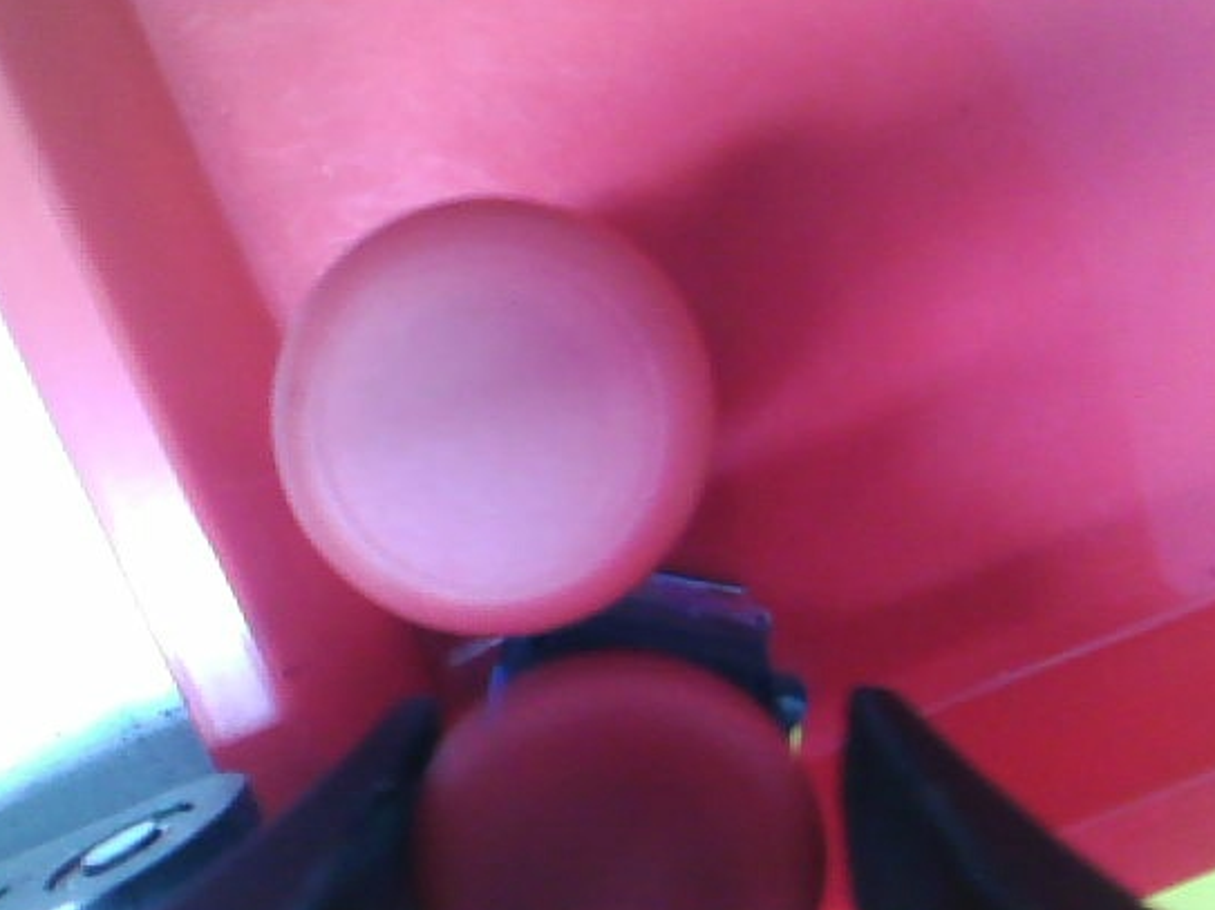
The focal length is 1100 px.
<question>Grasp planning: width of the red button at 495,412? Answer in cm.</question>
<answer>3.8 centimetres</answer>
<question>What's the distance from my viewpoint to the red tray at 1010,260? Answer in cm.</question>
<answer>17.1 centimetres</answer>
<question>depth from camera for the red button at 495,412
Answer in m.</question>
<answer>0.095 metres</answer>
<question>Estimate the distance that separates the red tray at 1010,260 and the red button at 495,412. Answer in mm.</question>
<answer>107 millimetres</answer>
